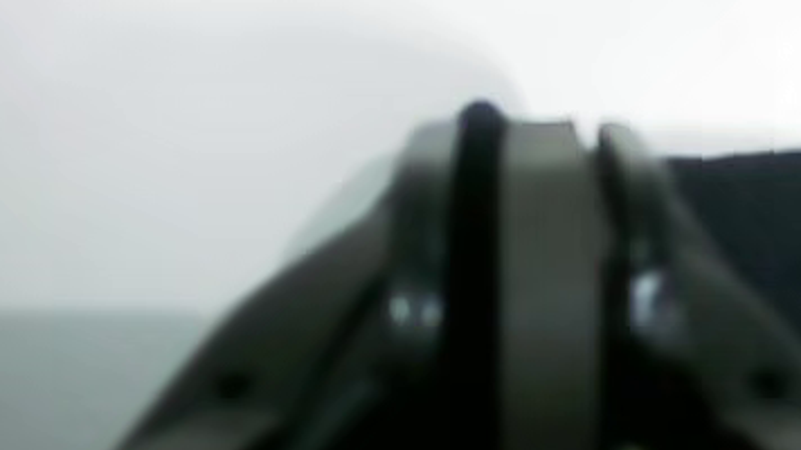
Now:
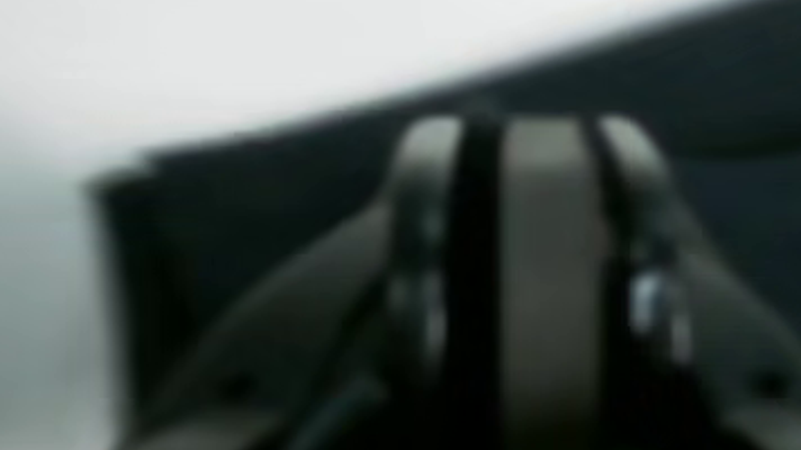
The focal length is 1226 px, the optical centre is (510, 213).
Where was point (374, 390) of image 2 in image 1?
on the gripper
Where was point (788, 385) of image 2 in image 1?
on the gripper
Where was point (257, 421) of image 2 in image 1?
on the gripper
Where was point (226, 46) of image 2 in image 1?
out of view
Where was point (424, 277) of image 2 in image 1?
on the gripper
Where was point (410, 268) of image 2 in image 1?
on the gripper
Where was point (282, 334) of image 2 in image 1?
on the gripper
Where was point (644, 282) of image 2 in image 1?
on the gripper
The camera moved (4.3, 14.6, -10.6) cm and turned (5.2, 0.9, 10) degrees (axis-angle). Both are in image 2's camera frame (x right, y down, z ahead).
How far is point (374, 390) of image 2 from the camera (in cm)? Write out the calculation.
In image 1: it moves with the camera, so can't triangulate
Depth ≈ 8.9 cm
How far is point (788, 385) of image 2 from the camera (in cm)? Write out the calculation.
In image 1: it moves with the camera, so can't triangulate
Depth ≈ 8.6 cm
